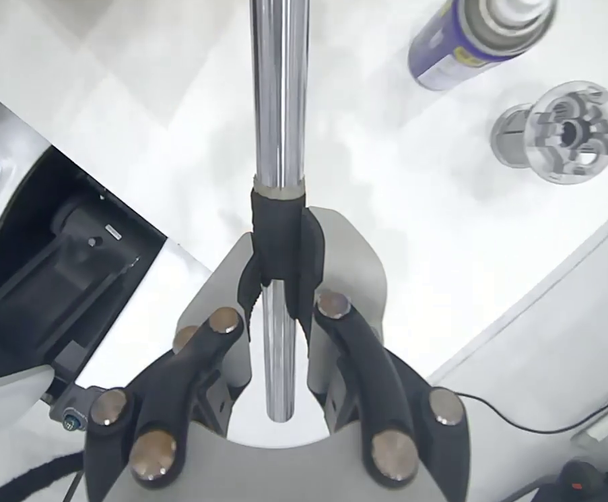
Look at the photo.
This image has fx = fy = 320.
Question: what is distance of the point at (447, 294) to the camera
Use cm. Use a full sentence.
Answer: Measured from the camera, the point at (447, 294) is 27.4 cm away.

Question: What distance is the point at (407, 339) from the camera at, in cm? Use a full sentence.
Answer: In camera coordinates, the point at (407, 339) has a depth of 28.9 cm.

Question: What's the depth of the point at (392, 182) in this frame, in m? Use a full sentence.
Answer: The depth of the point at (392, 182) is 0.251 m.

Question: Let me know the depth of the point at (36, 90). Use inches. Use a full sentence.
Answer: The point at (36, 90) has a depth from the camera of 9.6 in.

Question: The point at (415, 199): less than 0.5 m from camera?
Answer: yes

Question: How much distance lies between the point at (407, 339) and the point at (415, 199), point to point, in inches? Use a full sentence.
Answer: A straight line from the point at (407, 339) to the point at (415, 199) would be 4.7 in long.

